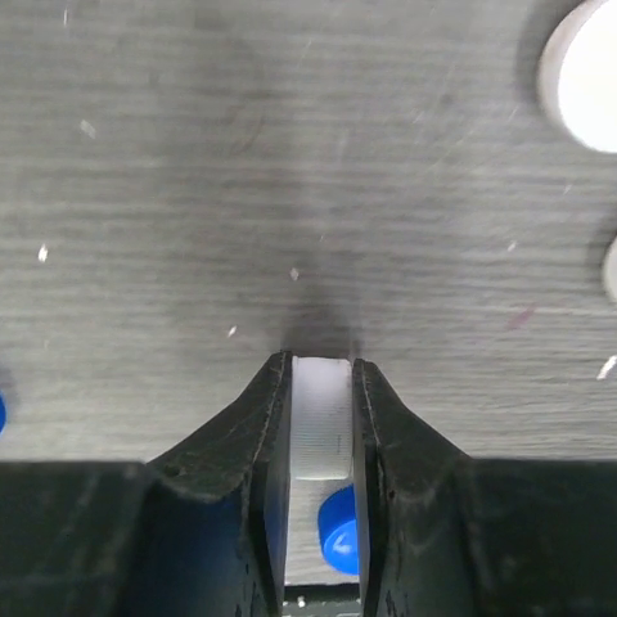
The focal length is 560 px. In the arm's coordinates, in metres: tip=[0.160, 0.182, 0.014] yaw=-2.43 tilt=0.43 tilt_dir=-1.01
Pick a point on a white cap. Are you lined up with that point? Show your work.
White cap: pixel (321, 418)
Spot straight below the gripper: (323, 371)
Gap right in the image: about 0.000 m
Gap up in the image: about -0.014 m
Image right, in the arm's axes = (cos(yaw), sin(yaw)) = (cos(-2.43), sin(-2.43)) = (-0.757, -0.653)
Image up, in the arm's axes = (-sin(yaw), cos(yaw)) = (0.653, -0.757)
Move = gap right * image right + gap up * image up = 0.000 * (-0.757, -0.653) + (-0.014) * (0.653, -0.757) = (-0.009, 0.011) m
Goal = tip + move = (0.160, 0.182) + (-0.009, 0.011) = (0.151, 0.193) m
Distance to move = sqrt((-0.009)^2 + 0.011^2) = 0.014 m
Lined up (within 0.02 m)? 0.014 < 0.02, so yes
